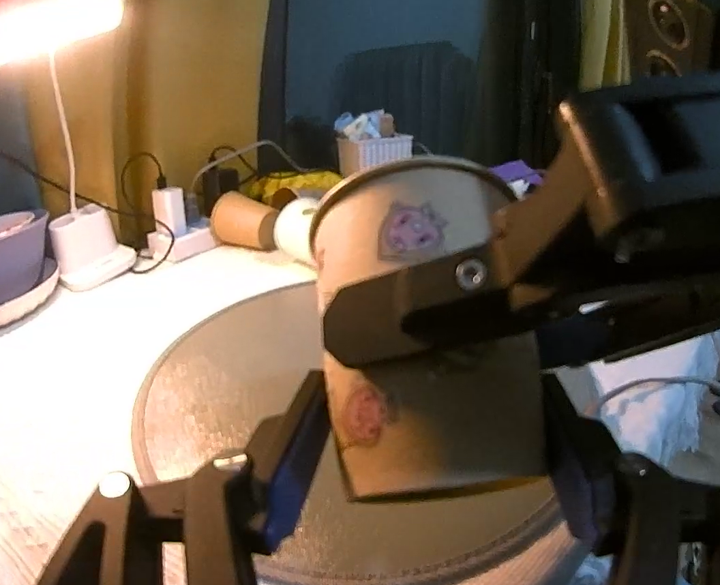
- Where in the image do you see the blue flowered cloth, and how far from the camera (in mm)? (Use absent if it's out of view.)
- absent
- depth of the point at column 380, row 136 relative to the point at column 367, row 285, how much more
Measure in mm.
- 549 millimeters.
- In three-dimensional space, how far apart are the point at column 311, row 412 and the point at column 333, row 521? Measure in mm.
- 104 millimeters.
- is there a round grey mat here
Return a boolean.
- True
